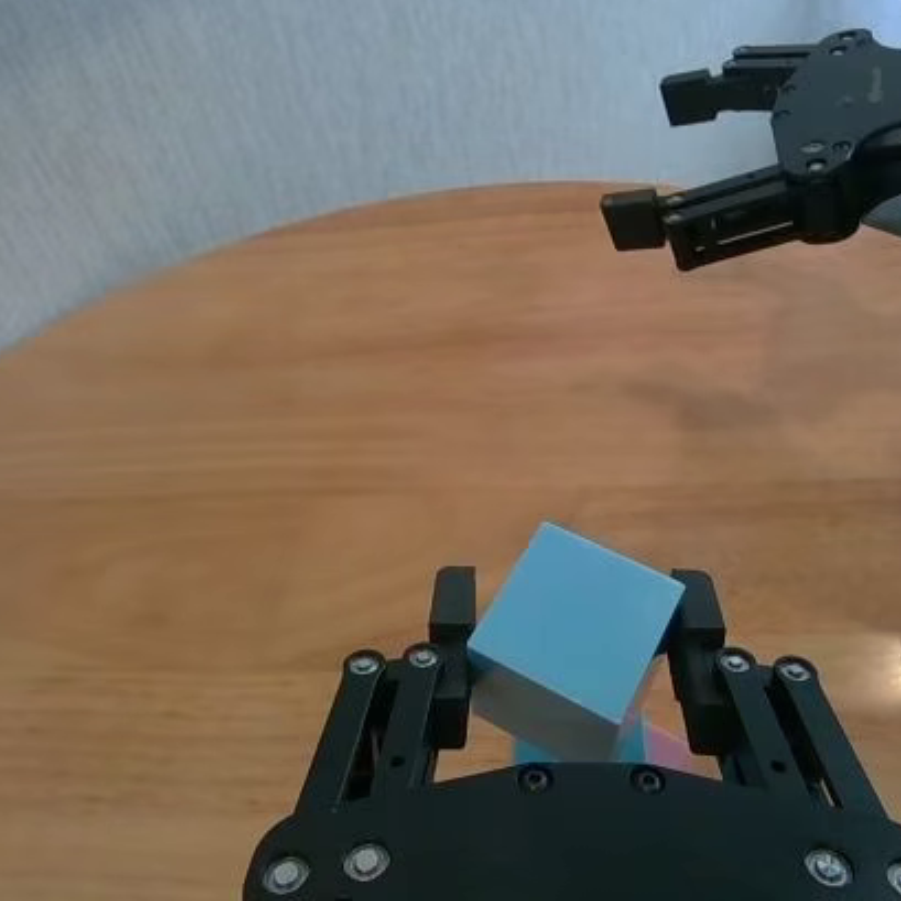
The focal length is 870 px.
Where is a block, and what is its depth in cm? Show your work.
Location: (565, 642)
Endpoints: (524, 739), (612, 551)
Apparent size = sqrt((612 - 524)**2 + (739 - 551)**2) = 208 px
Real size ~ 3.9 cm
Distance from the camera = focal length * real size / apparent size = 870 * 3.9 / 208 = 16.3 cm
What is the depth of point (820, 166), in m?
0.25
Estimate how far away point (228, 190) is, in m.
0.54
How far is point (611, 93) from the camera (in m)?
0.91
